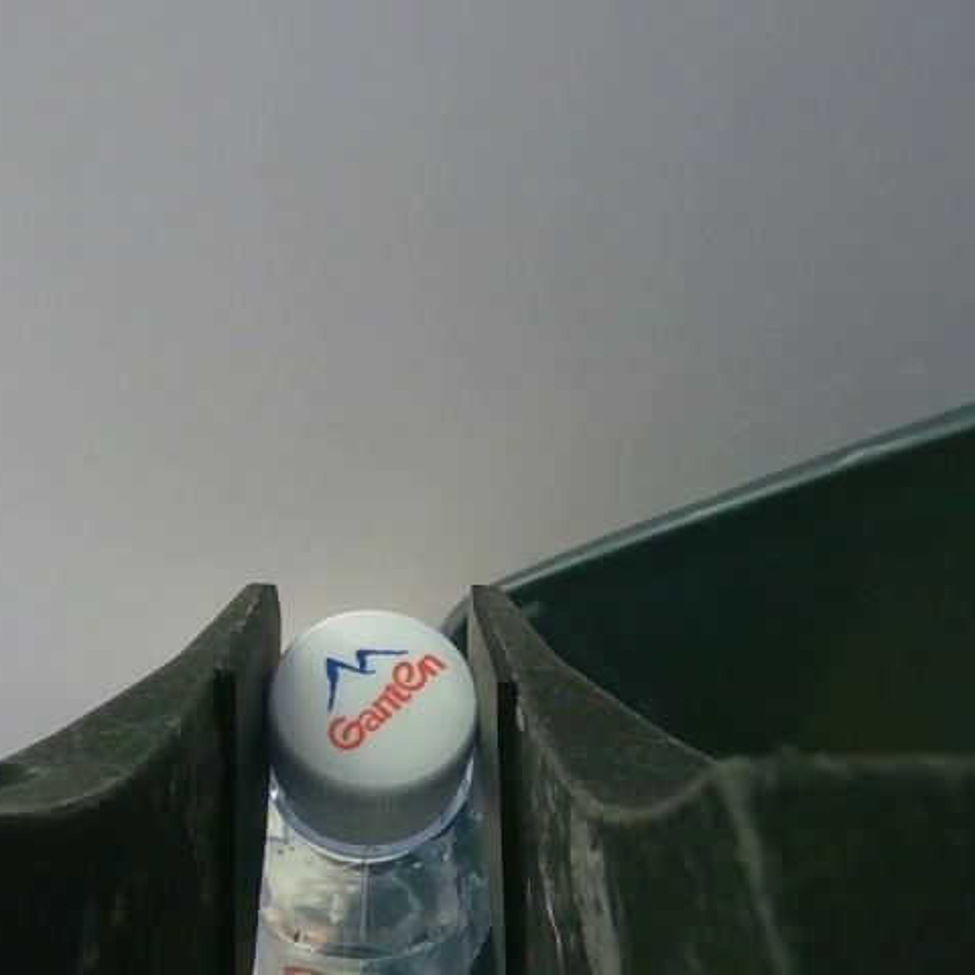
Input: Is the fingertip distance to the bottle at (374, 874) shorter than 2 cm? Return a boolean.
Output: false
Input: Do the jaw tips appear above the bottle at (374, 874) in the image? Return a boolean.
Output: true
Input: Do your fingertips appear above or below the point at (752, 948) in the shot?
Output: above
